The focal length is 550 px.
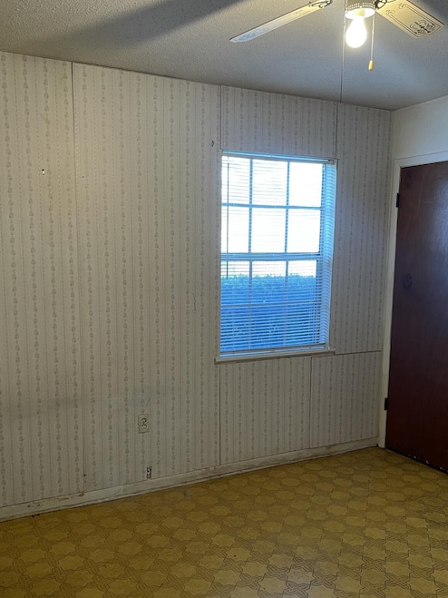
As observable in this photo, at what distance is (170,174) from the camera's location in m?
3.42

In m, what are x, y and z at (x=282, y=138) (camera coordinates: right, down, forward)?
(0.39, -1.07, 3.78)

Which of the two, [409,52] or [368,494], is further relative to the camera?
[368,494]

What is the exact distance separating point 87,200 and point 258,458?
6.87 feet

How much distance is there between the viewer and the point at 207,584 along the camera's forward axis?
8.12 feet

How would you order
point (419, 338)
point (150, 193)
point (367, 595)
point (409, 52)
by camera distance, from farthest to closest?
point (419, 338) → point (150, 193) → point (409, 52) → point (367, 595)

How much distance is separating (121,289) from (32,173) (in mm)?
807

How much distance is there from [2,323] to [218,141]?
5.65ft

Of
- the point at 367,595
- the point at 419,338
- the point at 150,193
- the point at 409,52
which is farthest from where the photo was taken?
the point at 419,338

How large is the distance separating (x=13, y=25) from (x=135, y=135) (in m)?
0.91

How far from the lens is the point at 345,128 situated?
13.2 ft

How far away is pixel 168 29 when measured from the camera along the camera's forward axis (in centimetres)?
258

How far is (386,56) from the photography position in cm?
293

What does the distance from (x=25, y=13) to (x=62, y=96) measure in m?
0.68

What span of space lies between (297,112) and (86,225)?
1.66 metres

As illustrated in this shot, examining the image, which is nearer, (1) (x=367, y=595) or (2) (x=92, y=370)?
(1) (x=367, y=595)

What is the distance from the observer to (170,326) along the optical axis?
11.4ft

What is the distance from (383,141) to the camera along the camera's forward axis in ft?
13.7

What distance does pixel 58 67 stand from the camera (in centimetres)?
304

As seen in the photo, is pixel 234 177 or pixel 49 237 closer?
pixel 49 237

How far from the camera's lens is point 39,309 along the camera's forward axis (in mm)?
3074

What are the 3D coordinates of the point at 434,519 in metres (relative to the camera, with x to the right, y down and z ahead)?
(1.22, 1.27, 3.15)

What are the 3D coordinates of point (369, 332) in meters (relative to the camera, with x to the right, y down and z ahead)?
(1.11, 0.26, 4.26)
